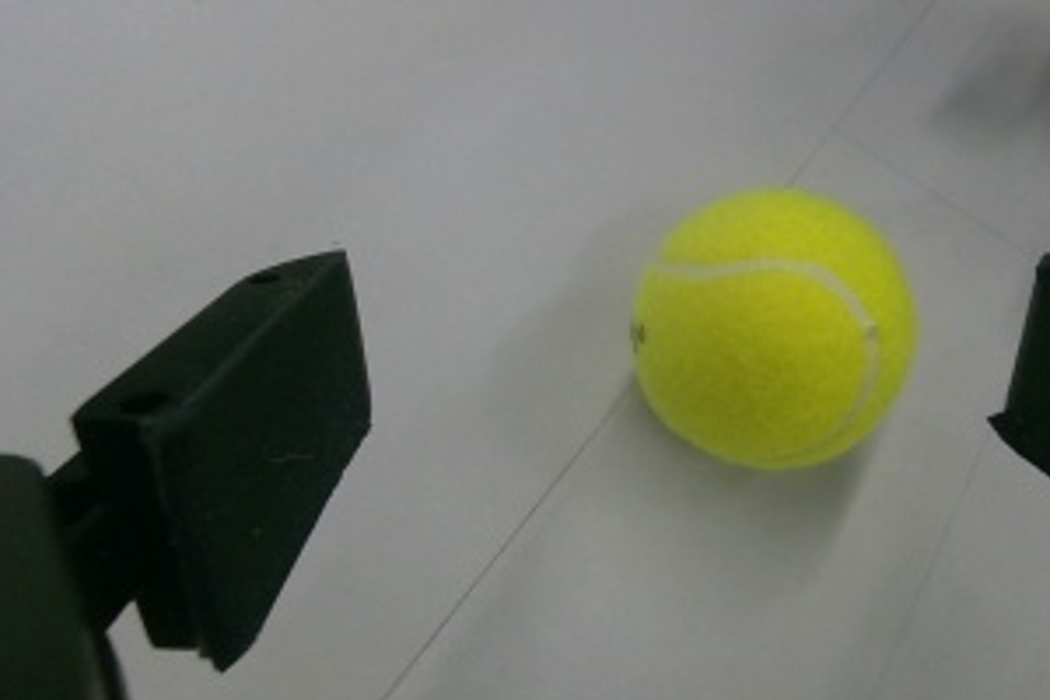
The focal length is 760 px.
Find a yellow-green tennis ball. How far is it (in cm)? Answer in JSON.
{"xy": [775, 323], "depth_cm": 15.3}
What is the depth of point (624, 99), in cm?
25.8
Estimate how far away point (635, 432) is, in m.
0.200
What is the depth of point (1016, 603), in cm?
19.9
